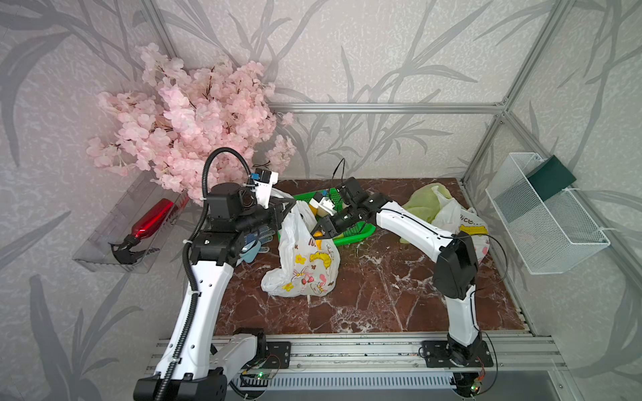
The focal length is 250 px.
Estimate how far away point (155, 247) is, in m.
0.598
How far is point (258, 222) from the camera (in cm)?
57.4
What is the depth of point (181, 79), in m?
0.687
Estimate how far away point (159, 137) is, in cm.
59.0
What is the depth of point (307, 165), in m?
1.212
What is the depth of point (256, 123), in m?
0.721
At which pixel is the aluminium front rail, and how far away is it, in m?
(514, 354), 0.764 m
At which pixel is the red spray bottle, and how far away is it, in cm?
(126, 253), 59.7 cm
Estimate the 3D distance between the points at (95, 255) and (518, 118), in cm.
136.3
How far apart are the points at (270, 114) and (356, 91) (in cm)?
34.6
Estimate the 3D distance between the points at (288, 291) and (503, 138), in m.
1.026
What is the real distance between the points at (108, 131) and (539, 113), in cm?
127.6
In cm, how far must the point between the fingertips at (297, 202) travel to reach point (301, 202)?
7.2
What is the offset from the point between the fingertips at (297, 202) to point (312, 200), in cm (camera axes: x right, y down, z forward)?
3.2, -0.5, 8.8
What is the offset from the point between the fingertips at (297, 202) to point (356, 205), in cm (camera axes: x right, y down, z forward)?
16.3, 1.0, 0.3
